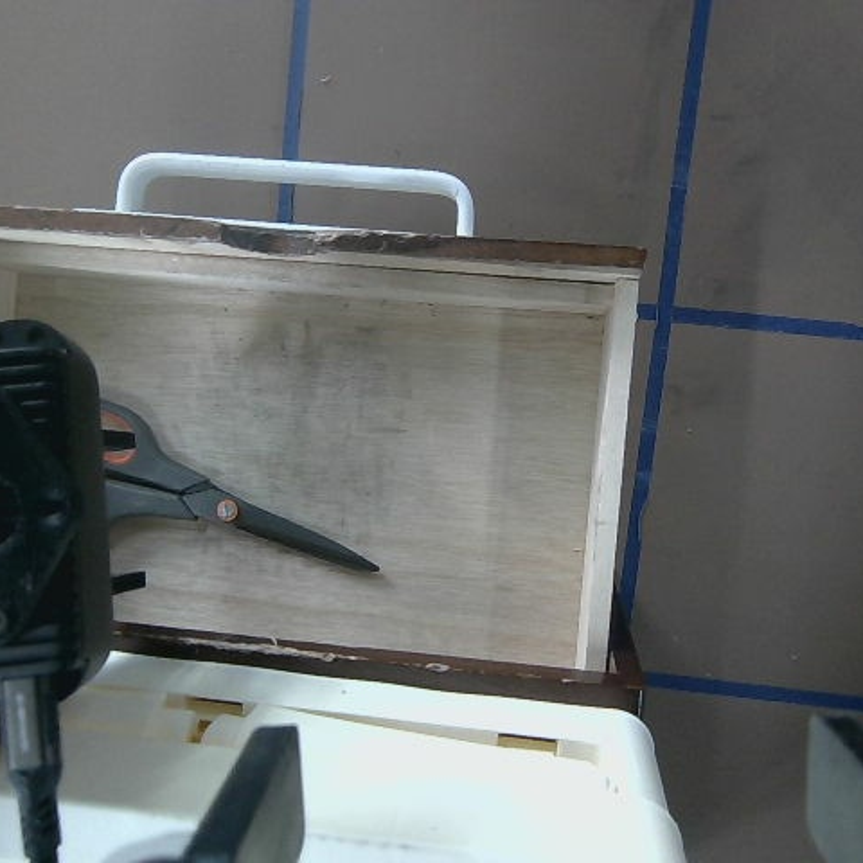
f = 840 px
Relative to the gripper's current aim, how far over and up or down is the scissors? Shift it 18.3 cm left and 0.6 cm up.
Relative to the gripper's current aim, how far over and up or down is the white bar handle? Shift it 16.9 cm left and 15.7 cm up.
From the tips of the fingers, how far forward along the approach axis is the scissors? Roughly 25.4 cm.
